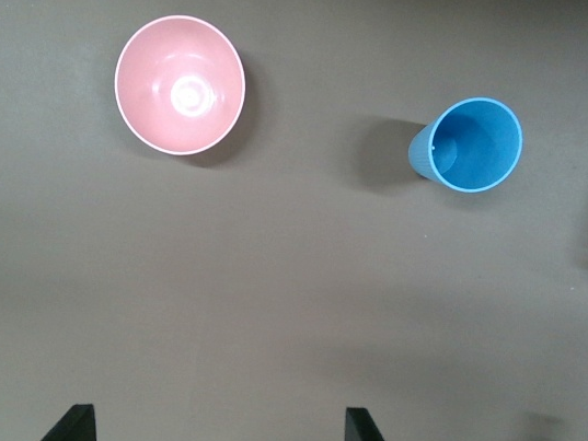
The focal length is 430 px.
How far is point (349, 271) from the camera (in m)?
0.51
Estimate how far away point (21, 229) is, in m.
0.53
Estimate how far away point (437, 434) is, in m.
0.54
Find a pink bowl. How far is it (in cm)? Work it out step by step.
Location: (180, 74)
Opposite edges: (132, 37), (227, 132)
Span in pixels = sqrt((227 - 132)^2 + (132 - 37)^2) = 134 px
Actual span: about 13.7 cm
Depth = focal length * actual span / span in pixels = 430 * 13.7 / 134 = 44.0 cm
